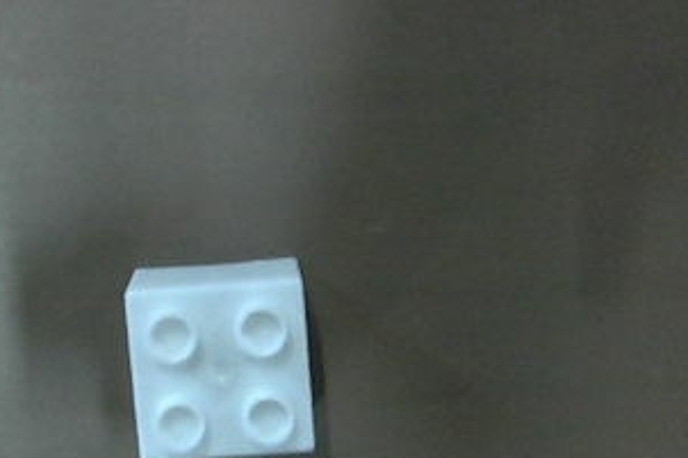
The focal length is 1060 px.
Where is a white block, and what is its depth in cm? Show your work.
Pixel: (215, 331)
Endpoints: (132, 368), (307, 354)
Apparent size = sqrt((307 - 132)^2 + (368 - 354)^2) = 176 px
Actual size ≈ 3.2 cm
Depth = focal length * actual size / apparent size = 1060 * 3.2 / 176 = 19.3 cm
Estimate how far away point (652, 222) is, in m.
0.205
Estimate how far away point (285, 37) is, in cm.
20.1
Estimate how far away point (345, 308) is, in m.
0.209
